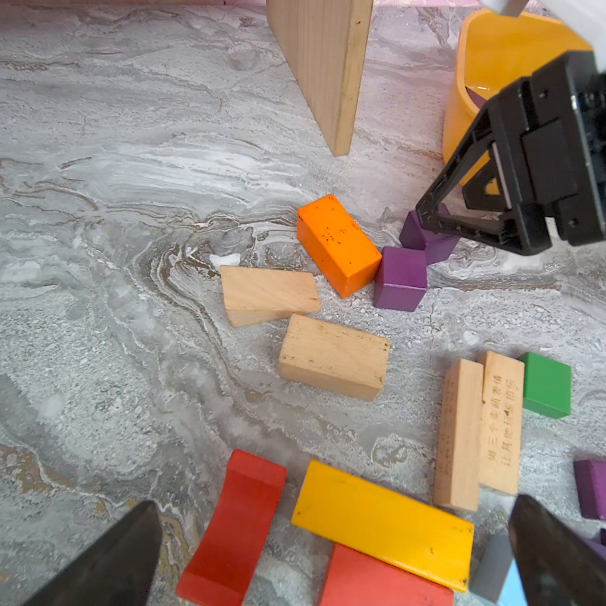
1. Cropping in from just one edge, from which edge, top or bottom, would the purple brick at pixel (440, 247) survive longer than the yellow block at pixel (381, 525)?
bottom
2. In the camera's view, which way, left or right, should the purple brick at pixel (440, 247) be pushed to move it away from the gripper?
right
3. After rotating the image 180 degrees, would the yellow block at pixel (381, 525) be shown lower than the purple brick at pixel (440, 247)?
no
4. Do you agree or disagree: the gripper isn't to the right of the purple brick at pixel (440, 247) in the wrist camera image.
agree
